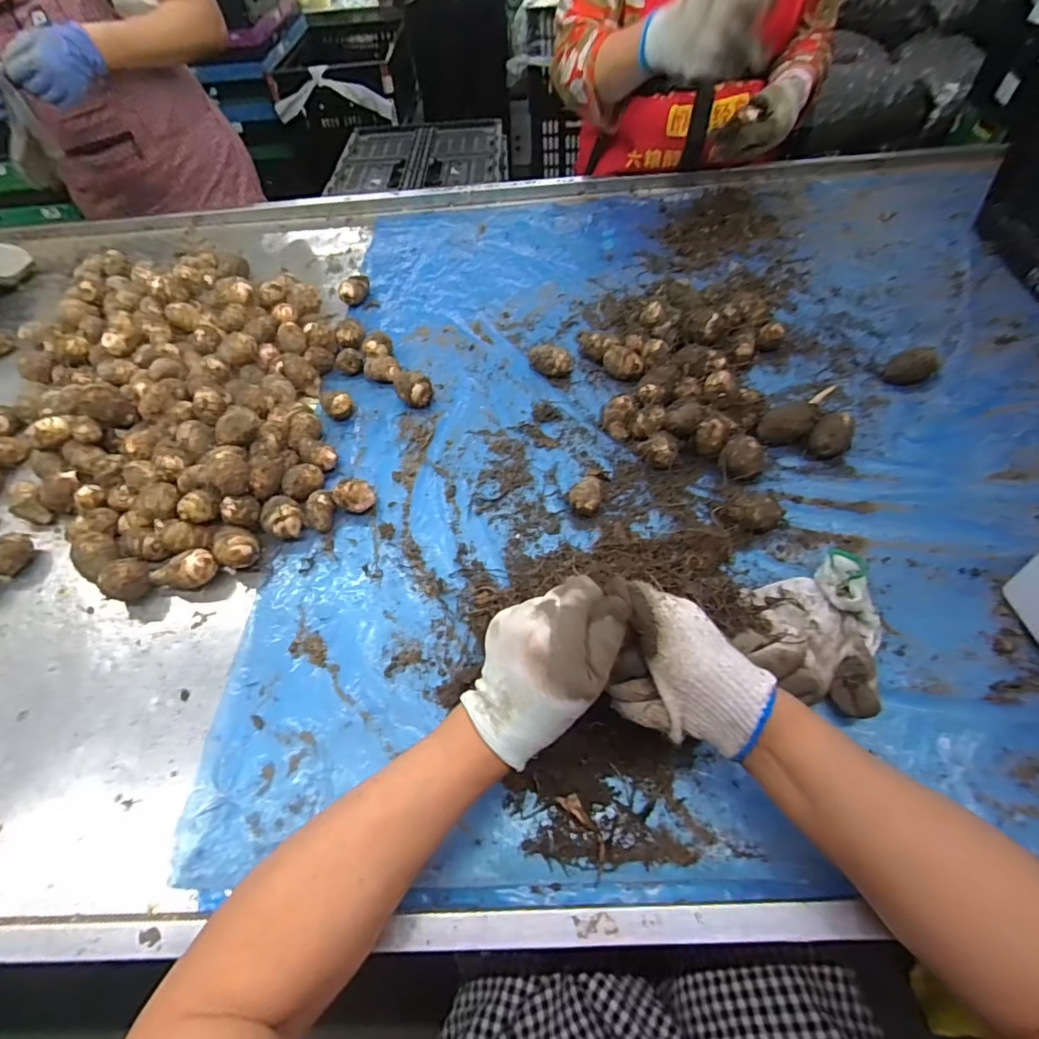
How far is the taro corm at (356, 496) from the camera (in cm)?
55.2
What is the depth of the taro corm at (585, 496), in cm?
54.1
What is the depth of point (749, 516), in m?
0.49
